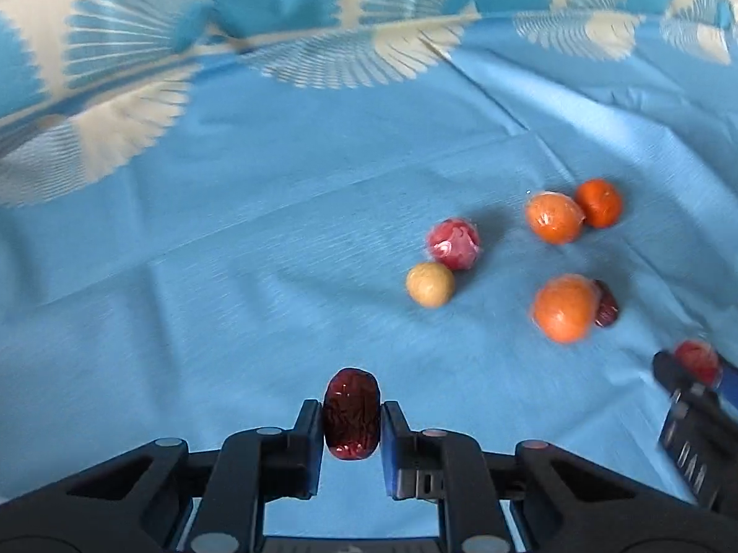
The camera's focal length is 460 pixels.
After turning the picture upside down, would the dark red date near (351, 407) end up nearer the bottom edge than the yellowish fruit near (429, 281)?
No
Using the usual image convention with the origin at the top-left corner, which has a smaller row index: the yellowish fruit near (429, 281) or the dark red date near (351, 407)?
The yellowish fruit
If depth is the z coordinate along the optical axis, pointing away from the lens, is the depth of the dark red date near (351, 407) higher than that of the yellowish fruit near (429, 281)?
No
